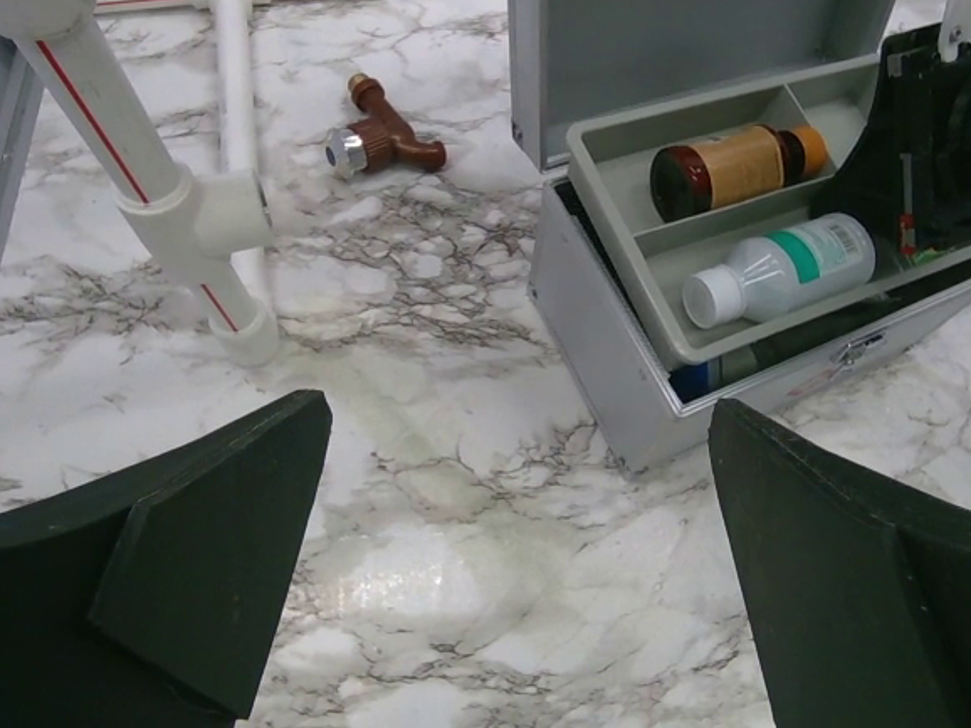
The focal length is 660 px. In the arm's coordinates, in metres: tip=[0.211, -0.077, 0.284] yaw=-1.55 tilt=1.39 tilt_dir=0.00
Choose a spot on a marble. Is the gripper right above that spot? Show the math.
Marble: at (489, 580)
Going straight down, the gripper lands at: (483, 594)
Gap right in the image ~ 0.003 m
Gap up in the image ~ 0.008 m
Image right, in the arm's axes = (cos(yaw), sin(yaw)) = (cos(-1.55), sin(-1.55)) = (0.021, -1.000)
Image up, in the arm's axes = (-sin(yaw), cos(yaw)) = (1.000, 0.021)
Move = gap right * image right + gap up * image up = 0.003 * (0.021, -1.000) + 0.008 * (1.000, 0.021) = (0.008, -0.003) m
New position = tip + move = (0.211, -0.077) + (0.008, -0.003) = (0.219, -0.080) m
Distance to move = sqrt(0.008**2 + (-0.003)**2) = 0.009 m
Lined up (within 0.02 m)? 0.009 < 0.02, so yes
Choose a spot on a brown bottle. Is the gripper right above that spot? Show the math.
Brown bottle: at (713, 174)
Going straight down, the gripper lands at: (483, 594)
Gap right in the image ~ 0.110 m
Gap up in the image ~ 0.187 m
Image right, in the arm's axes = (cos(yaw), sin(yaw)) = (cos(-1.55), sin(-1.55)) = (0.021, -1.000)
Image up, in the arm's axes = (-sin(yaw), cos(yaw)) = (1.000, 0.021)
Move = gap right * image right + gap up * image up = 0.110 * (0.021, -1.000) + 0.187 * (1.000, 0.021) = (0.189, -0.106) m
New position = tip + move = (0.211, -0.077) + (0.189, -0.106) = (0.400, -0.183) m
Distance to move = sqrt(0.189**2 + (-0.106)**2) = 0.217 m
Lined up (within 0.02 m)? 0.217 >= 0.02, so no
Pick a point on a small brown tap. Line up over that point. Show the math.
Small brown tap: at (380, 140)
Going straight down, the gripper lands at: (483, 594)
Gap right in the image ~ -0.092 m
Gap up in the image ~ 0.319 m
Image right, in the arm's axes = (cos(yaw), sin(yaw)) = (cos(-1.55), sin(-1.55)) = (0.021, -1.000)
Image up, in the arm's axes = (-sin(yaw), cos(yaw)) = (1.000, 0.021)
Move = gap right * image right + gap up * image up = -0.092 * (0.021, -1.000) + 0.319 * (1.000, 0.021) = (0.317, 0.099) m
New position = tip + move = (0.211, -0.077) + (0.317, 0.099) = (0.528, 0.022) m
Distance to move = sqrt(0.317**2 + 0.099**2) = 0.332 m
Lined up to begin with (within 0.02 m)? 0.332 >= 0.02, so no
